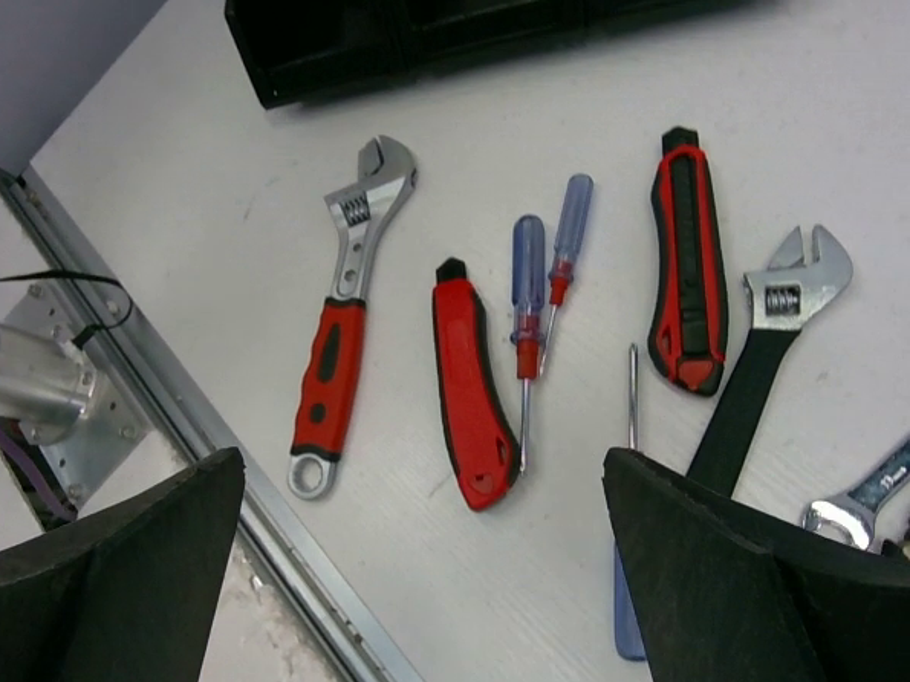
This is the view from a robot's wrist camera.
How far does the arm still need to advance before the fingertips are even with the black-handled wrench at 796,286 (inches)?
6.2
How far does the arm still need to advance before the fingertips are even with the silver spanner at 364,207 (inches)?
11.0
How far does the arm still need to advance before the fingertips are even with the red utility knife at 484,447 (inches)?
4.4
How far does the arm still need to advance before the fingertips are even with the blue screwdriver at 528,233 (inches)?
8.8
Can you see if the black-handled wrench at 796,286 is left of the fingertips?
No.
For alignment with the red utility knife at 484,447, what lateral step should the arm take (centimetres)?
right 3.4
